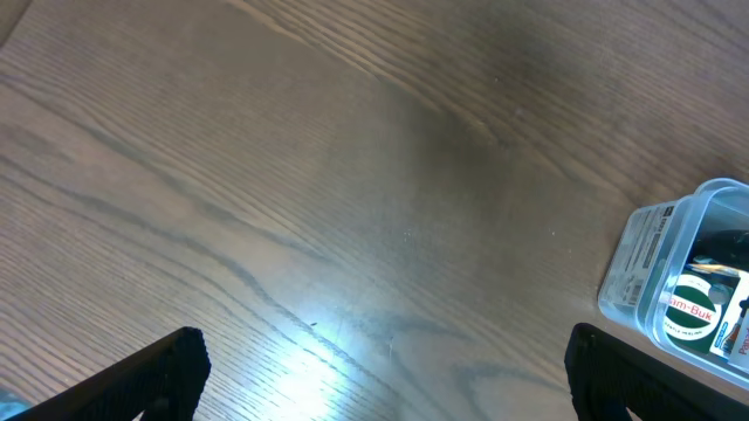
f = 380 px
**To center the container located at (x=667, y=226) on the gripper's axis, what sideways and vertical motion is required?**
The gripper should go 229 mm right and 69 mm down.

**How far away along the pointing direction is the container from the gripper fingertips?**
Approx. 190 mm.

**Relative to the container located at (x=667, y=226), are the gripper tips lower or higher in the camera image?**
In the camera image, the gripper tips appear lower than the container located at (x=667, y=226).

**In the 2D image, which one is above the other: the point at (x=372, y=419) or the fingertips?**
The fingertips appear above the point at (x=372, y=419) in the 2D image.

